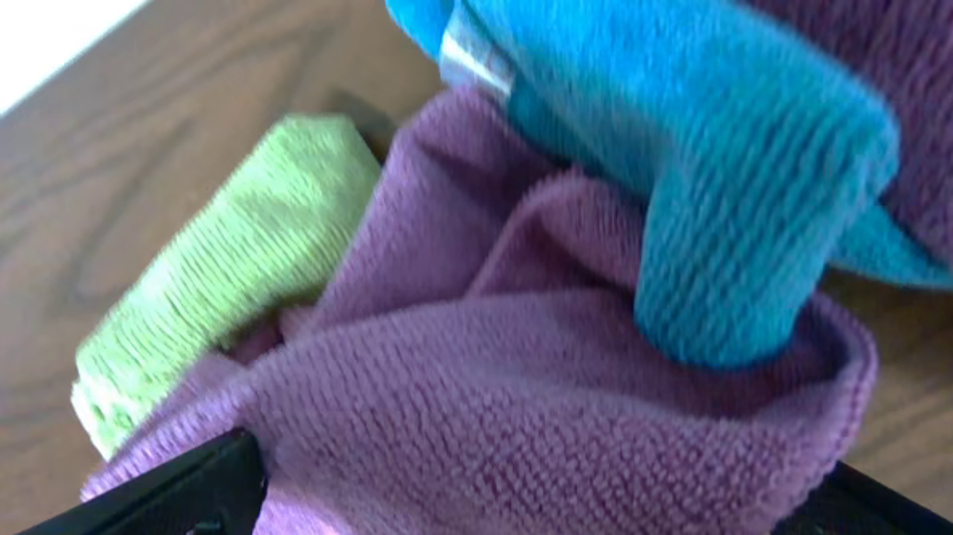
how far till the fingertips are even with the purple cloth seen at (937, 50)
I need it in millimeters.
23 millimeters
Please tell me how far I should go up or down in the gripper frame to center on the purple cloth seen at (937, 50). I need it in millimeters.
Up 71 millimeters
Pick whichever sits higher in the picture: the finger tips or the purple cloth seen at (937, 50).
The purple cloth seen at (937, 50)
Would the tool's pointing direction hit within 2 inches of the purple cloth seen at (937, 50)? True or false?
False
